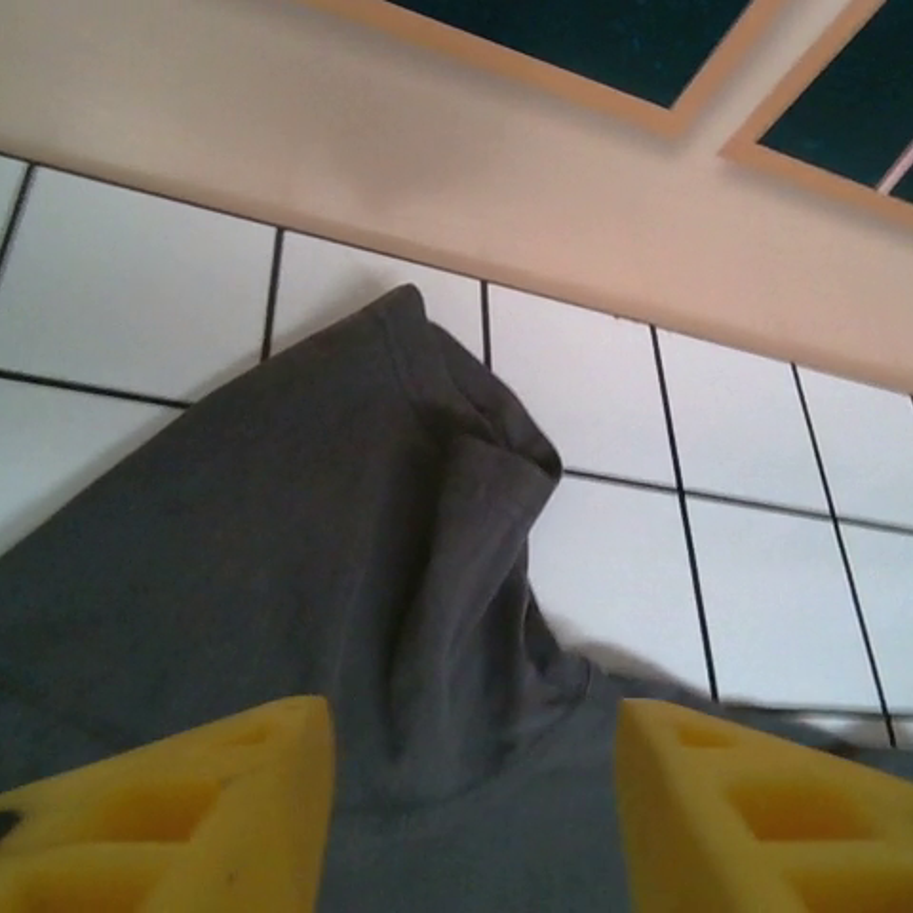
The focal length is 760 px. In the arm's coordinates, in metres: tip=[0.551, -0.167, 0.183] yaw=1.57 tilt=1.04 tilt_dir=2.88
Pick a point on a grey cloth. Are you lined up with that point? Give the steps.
Grey cloth: pixel (318, 533)
Where the gripper would land if it went straight down: (242, 828)
Gap right in the image ≈ 0.013 m
Gap up in the image ≈ 0.099 m
Image right, in the arm's axes = (cos(yaw), sin(yaw)) = (cos(1.57), sin(1.57)) = (0.001, 1.000)
Image up, in the arm's axes = (-sin(yaw), cos(yaw)) = (-1.000, 0.001)
Move = gap right × image right + gap up × image up = 0.013 × (0.001, 1.000) + 0.099 × (-1.000, 0.001) = (-0.099, 0.013) m
Target = tip + move = (0.551, -0.167) + (-0.099, 0.013) = (0.452, -0.154) m
Distance to move = √((-0.099)² + 0.013²) = 0.100 m
Lined up (within 0.02 m)? 0.100 ≥ 0.02, so no
